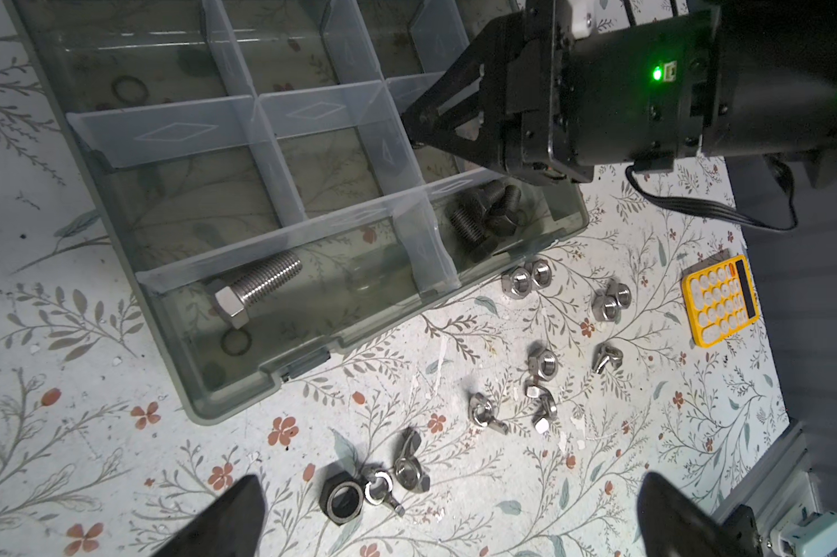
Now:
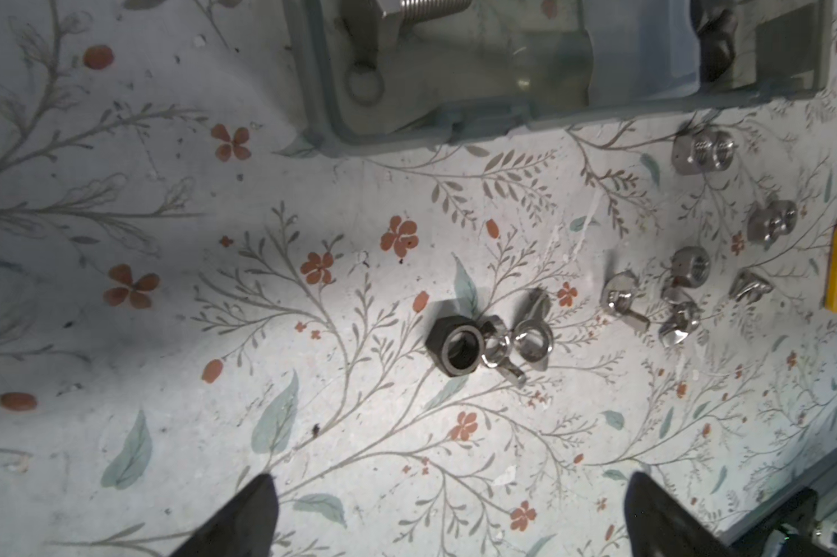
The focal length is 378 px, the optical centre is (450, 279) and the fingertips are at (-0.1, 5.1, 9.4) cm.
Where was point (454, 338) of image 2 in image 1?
[337, 494]
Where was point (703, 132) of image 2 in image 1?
[520, 267]
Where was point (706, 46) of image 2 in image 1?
[495, 220]
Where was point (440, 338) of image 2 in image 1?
[325, 497]
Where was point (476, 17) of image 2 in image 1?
[314, 265]
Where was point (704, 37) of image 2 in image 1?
[490, 217]
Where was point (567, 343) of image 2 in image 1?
[447, 460]
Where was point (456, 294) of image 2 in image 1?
[338, 456]
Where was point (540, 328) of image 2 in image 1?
[411, 461]
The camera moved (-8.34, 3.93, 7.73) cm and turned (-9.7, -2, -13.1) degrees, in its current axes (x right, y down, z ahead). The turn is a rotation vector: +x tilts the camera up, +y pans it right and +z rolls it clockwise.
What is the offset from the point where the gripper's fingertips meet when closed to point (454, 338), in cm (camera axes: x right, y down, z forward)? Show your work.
Same point in image 1: (337, 494)
Lens distortion: small
Without the rotation = (337, 494) rotated by (9.7, 2, 13.1) degrees = (323, 388)
Shift in x = 323 - 454 = -131 px
Pixels from centre = 323 - 450 = -127 px
Depth = (focal length * move right - pixels from centre * move ahead) / shift = (378 * (-8.34) - (-127) * 7.73) / (-131) = (-3152.52 - (-981.71)) / (-131) = -2170.81 / (-131) = 16.6 cm
Right of the camera ≈ 0.2 cm
Down from the camera ≈ 2.4 cm
Offset = (right, down, depth) - fingertips = (0.2, 2.4, 16.6) - (-0.1, 5.1, 9.4) = (0.3, -2.7, 7.2) cm
Is that point where the fingertips would close? no
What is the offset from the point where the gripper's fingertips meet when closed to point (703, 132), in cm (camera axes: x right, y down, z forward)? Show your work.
Same point in image 1: (520, 267)
Lens distortion: small
Without the rotation = (520, 267) rotated by (9.7, 2, 13.1) degrees = (543, 221)
Shift in x = 543 - 703 = -160 px
Pixels from centre = 543 - 450 = 93 px
Depth = (focal length * move right - pixels from centre * move ahead) / shift = (378 * (-8.34) - 93 * 7.73) / (-160) = (-3152.52 - 718.89) / (-160) = -3871.41 / (-160) = 24.2 cm
Right of the camera ≈ 16.2 cm
Down from the camera ≈ -8.8 cm
Offset = (right, down, depth) - fingertips = (16.2, -8.8, 24.2) - (-0.1, 5.1, 9.4) = (16.3, -13.9, 14.8) cm
Is that point where the fingertips would close? no
